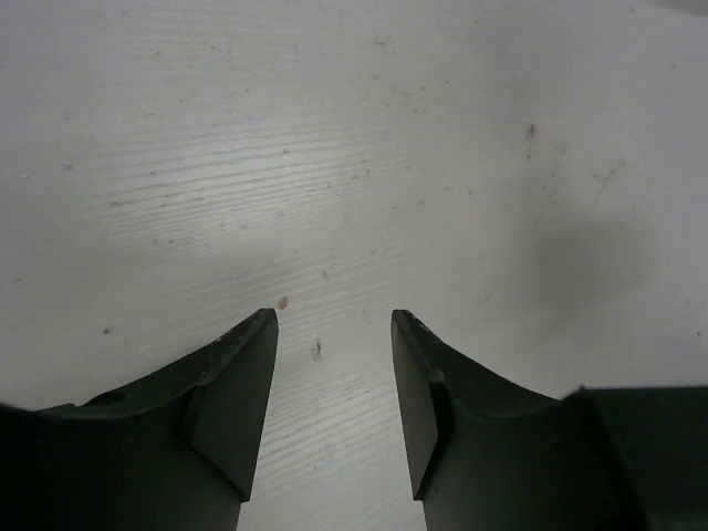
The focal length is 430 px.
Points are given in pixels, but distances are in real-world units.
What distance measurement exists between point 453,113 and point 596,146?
0.443 feet

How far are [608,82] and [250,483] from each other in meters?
0.36

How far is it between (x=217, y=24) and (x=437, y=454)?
193 mm

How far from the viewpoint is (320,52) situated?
0.688 ft

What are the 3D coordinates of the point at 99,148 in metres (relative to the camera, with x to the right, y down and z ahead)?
(-0.095, -0.047, 0.164)

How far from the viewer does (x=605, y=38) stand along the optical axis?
12.62 inches

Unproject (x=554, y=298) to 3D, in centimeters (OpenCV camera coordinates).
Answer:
(13.6, 1.7, 27.9)

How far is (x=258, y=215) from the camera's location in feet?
0.63

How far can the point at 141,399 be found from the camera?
0.07m

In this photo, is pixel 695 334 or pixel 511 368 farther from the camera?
pixel 695 334

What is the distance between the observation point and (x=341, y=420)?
204 millimetres

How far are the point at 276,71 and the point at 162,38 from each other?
0.05m

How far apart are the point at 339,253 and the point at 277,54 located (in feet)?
0.32

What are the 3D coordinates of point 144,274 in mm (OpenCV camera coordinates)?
(-79, 1, 169)

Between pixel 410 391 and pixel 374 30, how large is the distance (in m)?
0.20

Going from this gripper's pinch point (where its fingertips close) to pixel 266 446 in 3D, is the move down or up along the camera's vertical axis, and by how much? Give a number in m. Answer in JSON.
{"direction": "down", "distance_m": 0.060}

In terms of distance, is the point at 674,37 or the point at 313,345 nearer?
the point at 313,345

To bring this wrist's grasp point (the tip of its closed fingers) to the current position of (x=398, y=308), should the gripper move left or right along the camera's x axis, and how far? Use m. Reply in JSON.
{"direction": "right", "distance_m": 0.032}

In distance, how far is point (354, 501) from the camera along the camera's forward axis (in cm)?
20.5

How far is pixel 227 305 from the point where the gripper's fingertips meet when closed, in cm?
5.7

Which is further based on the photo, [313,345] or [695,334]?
[695,334]

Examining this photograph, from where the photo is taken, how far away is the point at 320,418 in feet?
0.66

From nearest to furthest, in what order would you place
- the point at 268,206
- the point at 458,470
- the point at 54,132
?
the point at 458,470 → the point at 54,132 → the point at 268,206

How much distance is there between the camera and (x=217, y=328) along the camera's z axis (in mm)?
181

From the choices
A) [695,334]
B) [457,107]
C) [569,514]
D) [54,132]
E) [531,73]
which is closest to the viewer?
[569,514]

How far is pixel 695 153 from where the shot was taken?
37.3 centimetres

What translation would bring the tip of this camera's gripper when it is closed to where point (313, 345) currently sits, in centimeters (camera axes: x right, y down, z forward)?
(-1.0, 1.8, 5.1)
